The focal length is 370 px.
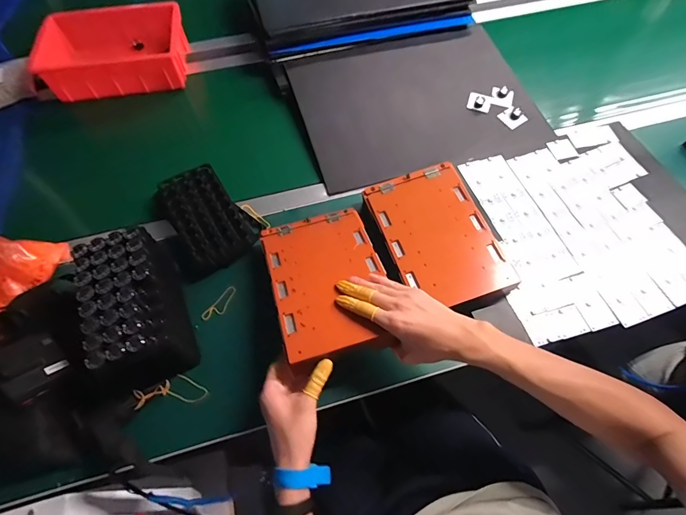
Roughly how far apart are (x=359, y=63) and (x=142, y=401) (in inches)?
30.72

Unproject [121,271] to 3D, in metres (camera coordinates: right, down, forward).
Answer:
(-0.293, 0.019, 0.489)

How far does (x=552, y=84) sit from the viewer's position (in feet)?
4.268

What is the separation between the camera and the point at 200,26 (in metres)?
0.979

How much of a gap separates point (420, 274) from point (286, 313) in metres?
0.213

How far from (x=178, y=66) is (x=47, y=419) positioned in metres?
0.698

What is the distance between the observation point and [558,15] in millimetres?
1048

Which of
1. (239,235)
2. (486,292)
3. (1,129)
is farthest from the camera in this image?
(1,129)

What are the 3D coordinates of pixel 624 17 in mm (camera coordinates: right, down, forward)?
(748, -637, 980)

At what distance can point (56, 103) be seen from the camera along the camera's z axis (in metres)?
0.811

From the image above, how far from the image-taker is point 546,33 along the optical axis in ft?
3.697

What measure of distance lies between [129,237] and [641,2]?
50.14 inches

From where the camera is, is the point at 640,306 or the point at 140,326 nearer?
the point at 140,326

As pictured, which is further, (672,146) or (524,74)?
(524,74)

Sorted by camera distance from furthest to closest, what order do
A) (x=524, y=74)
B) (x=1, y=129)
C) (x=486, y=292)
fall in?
(x=524, y=74), (x=1, y=129), (x=486, y=292)

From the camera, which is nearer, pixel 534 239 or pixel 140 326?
pixel 140 326

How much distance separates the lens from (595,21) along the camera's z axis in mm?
1011

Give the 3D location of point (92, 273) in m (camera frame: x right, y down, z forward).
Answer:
(-0.331, 0.021, 0.488)

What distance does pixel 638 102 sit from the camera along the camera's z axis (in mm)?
968

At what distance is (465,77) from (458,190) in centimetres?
33.2

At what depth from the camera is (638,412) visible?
1.271ft

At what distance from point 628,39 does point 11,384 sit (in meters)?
1.565

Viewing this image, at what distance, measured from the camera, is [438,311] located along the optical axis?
46.1 cm
